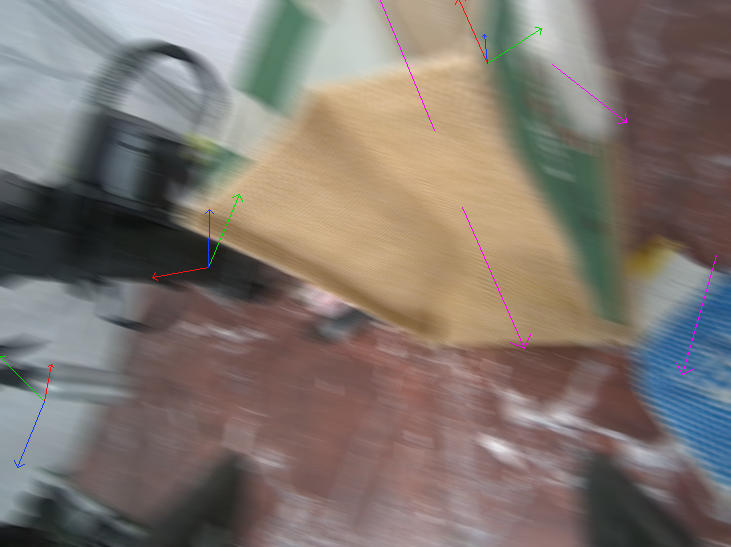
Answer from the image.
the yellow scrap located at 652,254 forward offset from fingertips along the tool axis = 19 cm.
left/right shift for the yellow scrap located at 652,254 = Right: 18 cm.
